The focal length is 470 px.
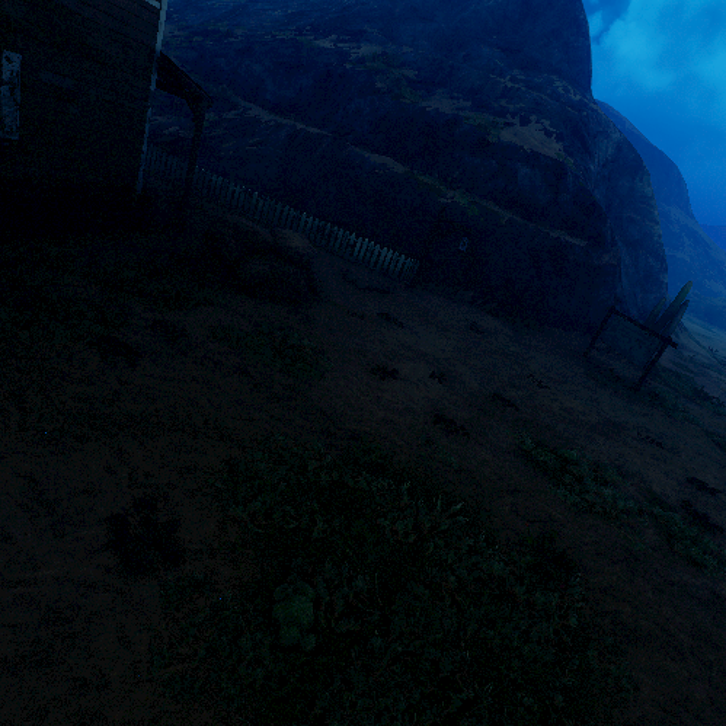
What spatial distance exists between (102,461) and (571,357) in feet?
54.3

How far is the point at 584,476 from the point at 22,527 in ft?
28.9

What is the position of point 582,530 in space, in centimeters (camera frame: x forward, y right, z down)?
(718, 354, 270)

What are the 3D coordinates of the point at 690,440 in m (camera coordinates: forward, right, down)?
(13.50, 9.97, 2.35)

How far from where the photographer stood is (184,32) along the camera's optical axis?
103 ft

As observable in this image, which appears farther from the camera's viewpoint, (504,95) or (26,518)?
(504,95)

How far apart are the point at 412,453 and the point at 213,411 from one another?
3.15m

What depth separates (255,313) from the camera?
10.5 m

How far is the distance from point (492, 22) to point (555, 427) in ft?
132

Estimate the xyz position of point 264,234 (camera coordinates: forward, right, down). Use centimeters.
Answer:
(1194, -243, -317)

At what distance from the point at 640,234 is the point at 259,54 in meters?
31.7

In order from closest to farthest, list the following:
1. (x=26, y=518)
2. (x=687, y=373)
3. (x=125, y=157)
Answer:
1. (x=26, y=518)
2. (x=125, y=157)
3. (x=687, y=373)

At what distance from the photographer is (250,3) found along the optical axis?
39.3 meters

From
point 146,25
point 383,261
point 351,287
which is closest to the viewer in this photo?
point 146,25

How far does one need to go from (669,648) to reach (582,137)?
1285 inches

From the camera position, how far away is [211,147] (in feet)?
72.2

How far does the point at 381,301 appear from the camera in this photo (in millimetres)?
14923

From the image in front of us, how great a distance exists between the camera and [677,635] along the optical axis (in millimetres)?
5702

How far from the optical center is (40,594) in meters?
3.89

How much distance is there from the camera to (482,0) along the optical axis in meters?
39.3

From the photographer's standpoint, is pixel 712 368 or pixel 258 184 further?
pixel 712 368

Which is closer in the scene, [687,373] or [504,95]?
[687,373]

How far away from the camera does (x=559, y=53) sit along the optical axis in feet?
120
